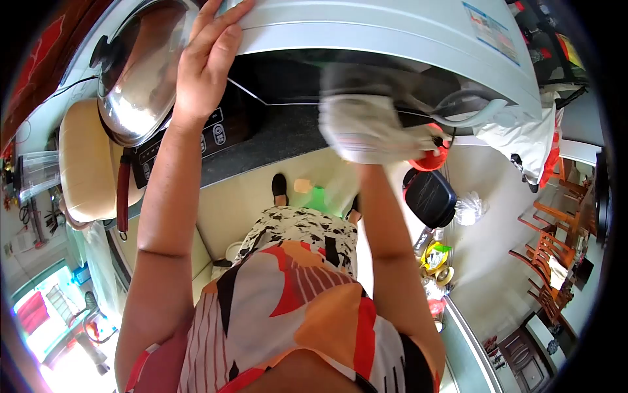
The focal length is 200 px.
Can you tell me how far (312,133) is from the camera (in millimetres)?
398

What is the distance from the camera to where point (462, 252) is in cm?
114.5

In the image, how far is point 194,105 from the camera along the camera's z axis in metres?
0.156

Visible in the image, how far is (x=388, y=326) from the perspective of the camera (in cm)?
18.4

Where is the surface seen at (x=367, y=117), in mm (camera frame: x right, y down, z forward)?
(95, -118, 268)

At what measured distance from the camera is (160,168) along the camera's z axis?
18.2 centimetres

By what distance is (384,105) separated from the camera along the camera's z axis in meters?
0.263

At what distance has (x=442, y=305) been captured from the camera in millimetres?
1226

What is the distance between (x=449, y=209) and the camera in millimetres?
1095

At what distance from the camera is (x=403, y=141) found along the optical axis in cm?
34.5

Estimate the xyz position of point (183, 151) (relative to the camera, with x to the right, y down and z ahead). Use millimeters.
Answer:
(-125, -49, 180)

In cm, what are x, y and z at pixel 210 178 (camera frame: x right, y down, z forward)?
(-22.1, -4.8, 44.9)
